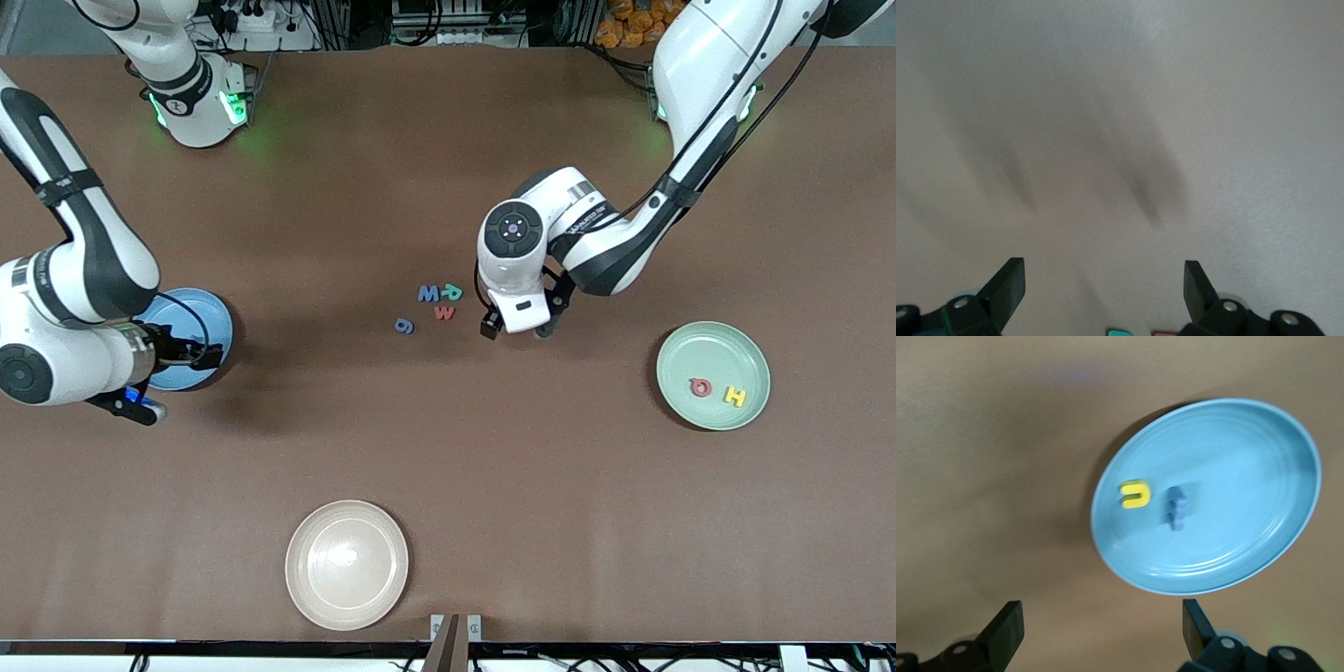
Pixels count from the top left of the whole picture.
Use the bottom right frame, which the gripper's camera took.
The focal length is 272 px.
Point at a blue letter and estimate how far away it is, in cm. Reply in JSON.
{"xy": [1176, 507], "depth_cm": 24.0}
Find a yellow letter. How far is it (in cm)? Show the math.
Position in the image: (1134, 495)
Endpoints: (1133, 480), (1136, 507)
Apparent size = sqrt((1136 - 1133)**2 + (507 - 480)**2) = 27 px
True size ~ 2.5 cm
Distance from the camera = focal length * true size / apparent size = 272 * 2.5 / 27 = 25.2 cm
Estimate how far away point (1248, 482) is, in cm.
24.4
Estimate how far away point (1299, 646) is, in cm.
41.0
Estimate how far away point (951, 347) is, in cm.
17.7
